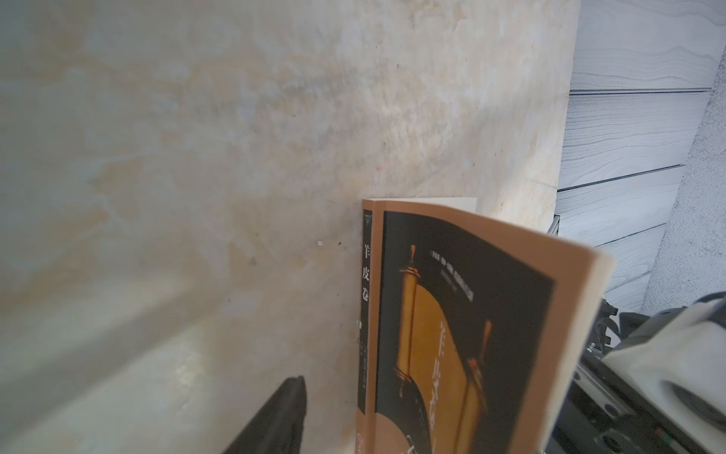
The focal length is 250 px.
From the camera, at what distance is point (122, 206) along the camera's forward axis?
0.082 m

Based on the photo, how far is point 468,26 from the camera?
0.692 feet

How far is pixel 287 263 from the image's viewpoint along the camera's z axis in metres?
0.129

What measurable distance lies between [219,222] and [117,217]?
0.097 ft

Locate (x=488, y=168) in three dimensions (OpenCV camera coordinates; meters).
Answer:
(0.140, -0.070, 0.291)

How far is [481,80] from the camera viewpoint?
0.244m

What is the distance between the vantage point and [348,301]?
0.165 metres

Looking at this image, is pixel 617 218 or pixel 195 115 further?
pixel 617 218

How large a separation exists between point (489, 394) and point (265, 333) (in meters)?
0.101

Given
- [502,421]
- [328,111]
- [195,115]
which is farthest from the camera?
[328,111]

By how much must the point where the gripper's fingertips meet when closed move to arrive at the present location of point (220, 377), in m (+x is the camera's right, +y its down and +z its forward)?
(-0.066, 0.010, 0.019)

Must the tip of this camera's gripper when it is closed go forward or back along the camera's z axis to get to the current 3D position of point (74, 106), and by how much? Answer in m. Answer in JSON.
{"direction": "back", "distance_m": 0.024}

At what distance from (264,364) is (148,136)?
105mm

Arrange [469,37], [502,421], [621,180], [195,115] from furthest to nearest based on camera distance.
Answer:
[621,180] → [469,37] → [195,115] → [502,421]

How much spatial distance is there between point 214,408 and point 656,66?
0.851 m

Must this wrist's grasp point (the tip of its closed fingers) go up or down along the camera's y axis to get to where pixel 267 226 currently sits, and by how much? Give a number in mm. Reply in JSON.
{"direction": "up", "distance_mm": 53}

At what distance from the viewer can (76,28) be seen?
6.9 centimetres

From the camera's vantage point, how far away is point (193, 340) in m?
0.104

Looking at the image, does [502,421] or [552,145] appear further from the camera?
[552,145]

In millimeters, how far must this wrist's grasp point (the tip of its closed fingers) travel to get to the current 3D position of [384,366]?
76

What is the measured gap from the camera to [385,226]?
14.9 cm

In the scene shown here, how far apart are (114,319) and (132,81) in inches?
2.86

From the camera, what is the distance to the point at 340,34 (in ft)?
0.418

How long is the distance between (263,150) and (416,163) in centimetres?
11.8

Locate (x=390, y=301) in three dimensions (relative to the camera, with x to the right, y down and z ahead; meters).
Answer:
(0.015, 0.038, 0.154)

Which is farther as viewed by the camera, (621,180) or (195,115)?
(621,180)

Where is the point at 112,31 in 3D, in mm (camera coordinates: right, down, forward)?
(-74, -55, 74)
